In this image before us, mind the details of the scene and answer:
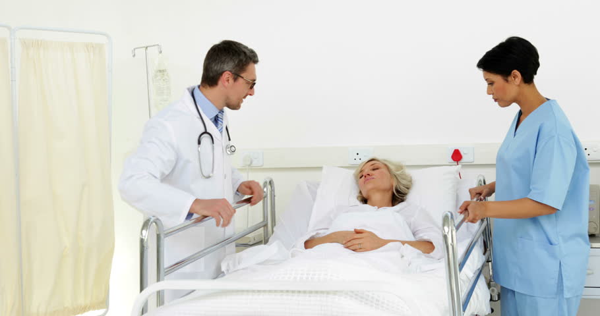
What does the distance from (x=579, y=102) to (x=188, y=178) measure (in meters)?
1.86

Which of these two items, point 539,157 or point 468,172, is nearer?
point 539,157

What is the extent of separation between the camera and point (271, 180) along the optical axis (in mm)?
2502

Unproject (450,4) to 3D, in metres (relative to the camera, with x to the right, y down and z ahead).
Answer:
(0.76, -0.77, 2.71)

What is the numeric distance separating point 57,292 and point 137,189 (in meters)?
1.32

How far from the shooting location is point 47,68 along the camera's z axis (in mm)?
2623

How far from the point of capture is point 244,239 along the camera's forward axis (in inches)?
104

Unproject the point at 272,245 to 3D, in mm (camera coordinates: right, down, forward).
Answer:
(-100, 318, 1966)

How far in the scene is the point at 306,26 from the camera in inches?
115

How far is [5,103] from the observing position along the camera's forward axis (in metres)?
2.44

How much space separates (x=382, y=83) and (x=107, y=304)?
1.86 metres

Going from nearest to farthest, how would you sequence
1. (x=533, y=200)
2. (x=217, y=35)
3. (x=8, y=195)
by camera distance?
(x=533, y=200) < (x=8, y=195) < (x=217, y=35)

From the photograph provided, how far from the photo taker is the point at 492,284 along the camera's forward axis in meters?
2.20

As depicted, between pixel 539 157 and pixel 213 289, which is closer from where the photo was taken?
pixel 213 289

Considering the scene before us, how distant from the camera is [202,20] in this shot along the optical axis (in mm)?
3070

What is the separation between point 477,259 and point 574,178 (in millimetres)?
429

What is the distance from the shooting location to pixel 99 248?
9.11 feet

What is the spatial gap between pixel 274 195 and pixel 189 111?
80 centimetres

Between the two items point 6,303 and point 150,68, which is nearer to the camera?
point 6,303

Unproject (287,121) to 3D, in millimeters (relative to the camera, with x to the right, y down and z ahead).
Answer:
(-67, -200, 2951)

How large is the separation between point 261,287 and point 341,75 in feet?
5.84

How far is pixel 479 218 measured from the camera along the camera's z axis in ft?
5.47

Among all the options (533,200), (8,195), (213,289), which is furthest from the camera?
(8,195)
